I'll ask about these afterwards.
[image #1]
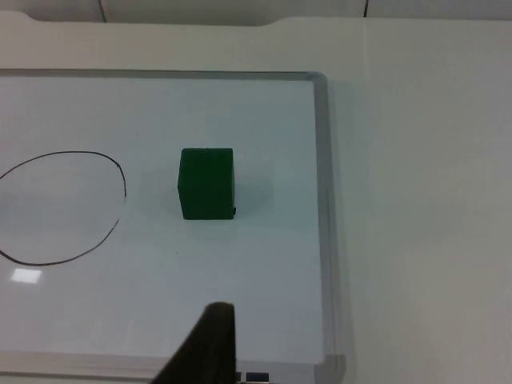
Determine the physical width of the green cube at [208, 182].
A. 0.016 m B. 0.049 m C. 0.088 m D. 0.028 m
B
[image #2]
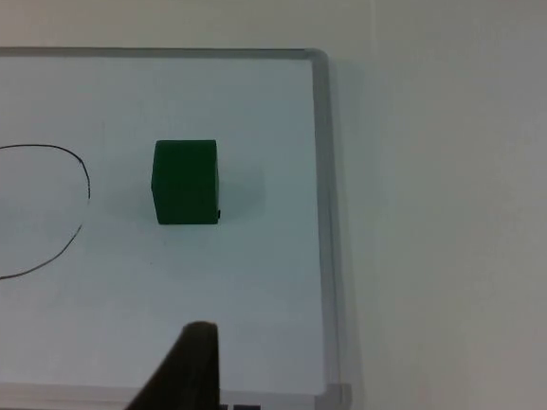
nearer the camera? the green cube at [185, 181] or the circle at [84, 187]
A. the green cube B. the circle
A
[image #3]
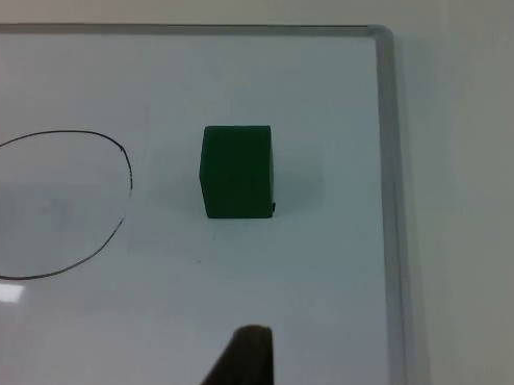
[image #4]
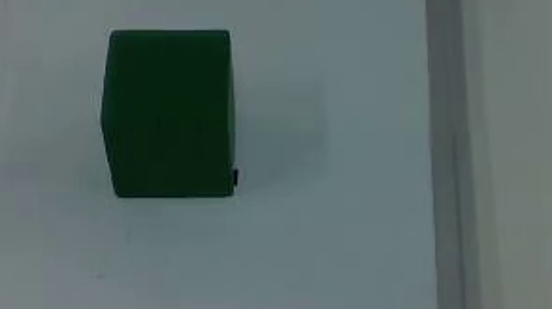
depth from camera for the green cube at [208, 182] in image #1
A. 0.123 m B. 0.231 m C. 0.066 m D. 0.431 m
D
